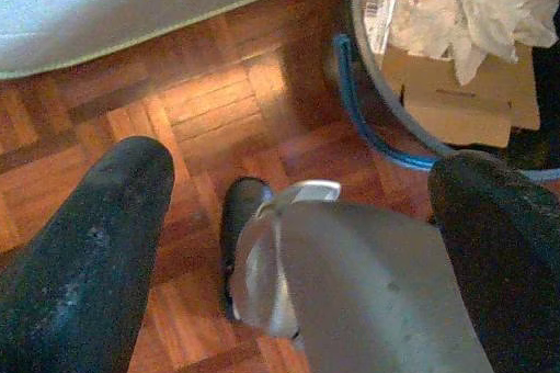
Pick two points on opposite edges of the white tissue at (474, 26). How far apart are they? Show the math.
Physical size ≈ 16.1 cm
Edges: (391, 26), (553, 26)
Size in the image = 553 - 391 = 162 px
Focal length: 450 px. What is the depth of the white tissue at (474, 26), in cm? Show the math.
Depth = focal length * physical size / size in the image = 450 * 16.1 / 162 = 44.7 cm
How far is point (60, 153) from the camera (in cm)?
59.2
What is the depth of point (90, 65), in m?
0.58
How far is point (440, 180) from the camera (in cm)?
9.9
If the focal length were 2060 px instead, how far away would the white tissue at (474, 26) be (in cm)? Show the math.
Depth = focal length * physical size / size in the image = 2060 * 16.1 / 162 = 204.7 cm
